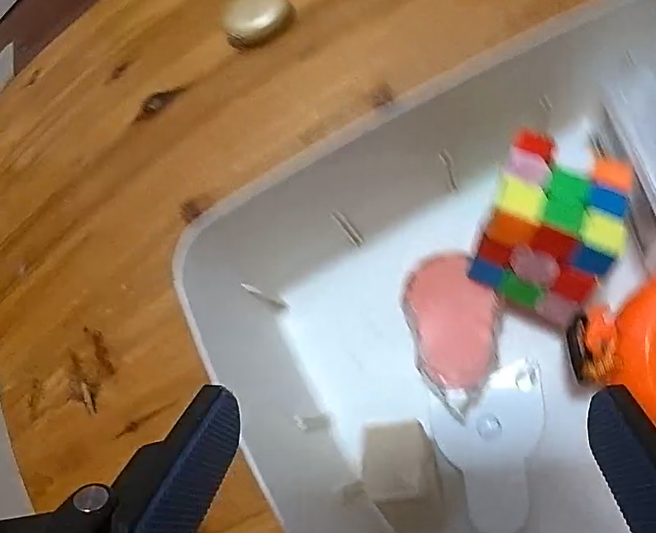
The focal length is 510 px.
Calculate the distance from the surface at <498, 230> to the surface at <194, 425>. 0.136 m
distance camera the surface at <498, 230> 0.186 m
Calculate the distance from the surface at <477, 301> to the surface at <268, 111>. 0.183 m
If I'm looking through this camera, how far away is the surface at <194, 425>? 0.098 m
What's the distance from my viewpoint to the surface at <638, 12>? 0.181 m
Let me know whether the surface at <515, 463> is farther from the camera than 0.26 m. No
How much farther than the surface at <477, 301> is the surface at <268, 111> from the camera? 0.096 m
